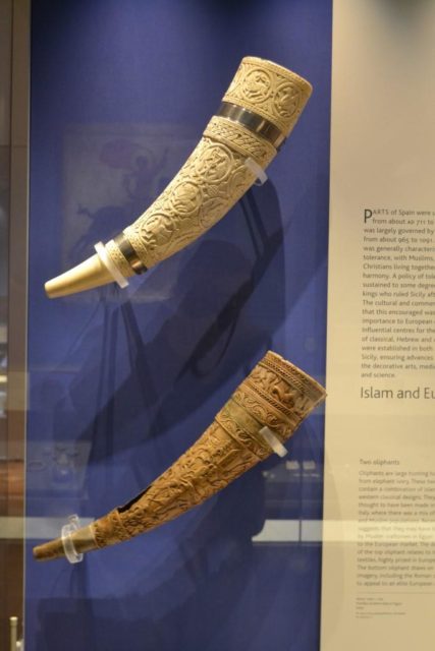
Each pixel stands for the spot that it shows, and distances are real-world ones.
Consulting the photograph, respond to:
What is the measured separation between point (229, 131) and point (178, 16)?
561 millimetres

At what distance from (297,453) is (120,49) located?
5.03 ft

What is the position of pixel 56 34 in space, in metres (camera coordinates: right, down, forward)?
(-0.55, -1.01, 2.89)

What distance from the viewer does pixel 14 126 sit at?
285 centimetres

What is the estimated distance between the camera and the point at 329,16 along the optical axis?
2902mm

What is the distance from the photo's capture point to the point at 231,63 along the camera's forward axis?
2.90 m

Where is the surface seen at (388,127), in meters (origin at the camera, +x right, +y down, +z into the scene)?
(0.60, -0.69, 2.92)

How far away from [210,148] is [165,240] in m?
0.33

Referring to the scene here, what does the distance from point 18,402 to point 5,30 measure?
126 centimetres

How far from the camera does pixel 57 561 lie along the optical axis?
294 centimetres

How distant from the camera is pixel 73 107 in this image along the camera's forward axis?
291 cm

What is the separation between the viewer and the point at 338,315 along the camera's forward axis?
291 cm

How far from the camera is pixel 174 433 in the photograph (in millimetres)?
2920

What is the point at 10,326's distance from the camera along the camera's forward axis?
2854mm

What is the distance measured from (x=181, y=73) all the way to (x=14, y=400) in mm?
1268

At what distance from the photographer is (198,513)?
116 inches

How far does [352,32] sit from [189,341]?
1207 mm

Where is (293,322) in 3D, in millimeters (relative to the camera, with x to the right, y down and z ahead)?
(265, -9, 2914)
